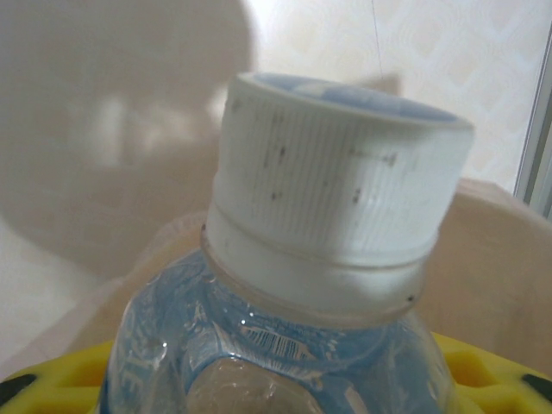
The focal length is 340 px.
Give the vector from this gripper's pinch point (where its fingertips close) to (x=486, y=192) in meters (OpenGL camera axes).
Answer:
(0.106, 0.045, -0.078)

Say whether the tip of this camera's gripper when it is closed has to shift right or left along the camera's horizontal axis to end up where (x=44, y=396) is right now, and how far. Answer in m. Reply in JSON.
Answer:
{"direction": "left", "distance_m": 0.040}

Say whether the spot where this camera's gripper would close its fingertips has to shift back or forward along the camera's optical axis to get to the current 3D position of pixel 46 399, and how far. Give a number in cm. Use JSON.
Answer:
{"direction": "back", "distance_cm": 3.7}

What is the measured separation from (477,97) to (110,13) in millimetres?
300

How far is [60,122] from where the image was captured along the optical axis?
245 millimetres

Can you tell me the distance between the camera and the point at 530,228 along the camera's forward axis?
15.1 cm

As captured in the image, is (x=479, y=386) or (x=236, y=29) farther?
(x=236, y=29)

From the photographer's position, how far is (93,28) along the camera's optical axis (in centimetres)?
21.3

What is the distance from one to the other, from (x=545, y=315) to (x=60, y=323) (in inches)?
9.24

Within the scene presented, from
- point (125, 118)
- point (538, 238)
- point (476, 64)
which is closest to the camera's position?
point (538, 238)

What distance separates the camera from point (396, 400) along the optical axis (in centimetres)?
6.1

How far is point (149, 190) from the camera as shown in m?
0.294

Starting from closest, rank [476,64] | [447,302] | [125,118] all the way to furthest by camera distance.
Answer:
[447,302] < [125,118] < [476,64]

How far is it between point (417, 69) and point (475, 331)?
0.202m

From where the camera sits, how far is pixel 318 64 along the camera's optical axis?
0.257 meters

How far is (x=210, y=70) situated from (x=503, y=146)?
300 millimetres

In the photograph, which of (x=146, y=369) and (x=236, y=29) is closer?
(x=146, y=369)

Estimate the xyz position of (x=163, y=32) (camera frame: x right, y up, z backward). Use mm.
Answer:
(-74, 118, -223)

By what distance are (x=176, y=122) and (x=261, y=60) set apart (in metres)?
0.080

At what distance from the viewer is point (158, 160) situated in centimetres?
27.9

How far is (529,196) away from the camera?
0.370 m

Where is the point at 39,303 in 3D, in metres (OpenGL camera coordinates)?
(-0.248, -0.098, -0.352)

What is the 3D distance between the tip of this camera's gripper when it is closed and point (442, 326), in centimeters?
17.9

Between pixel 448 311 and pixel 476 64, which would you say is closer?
pixel 448 311

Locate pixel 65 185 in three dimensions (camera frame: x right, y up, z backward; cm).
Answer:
(-17.3, 2.0, -27.6)

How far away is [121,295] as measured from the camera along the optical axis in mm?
191

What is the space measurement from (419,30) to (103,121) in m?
0.248
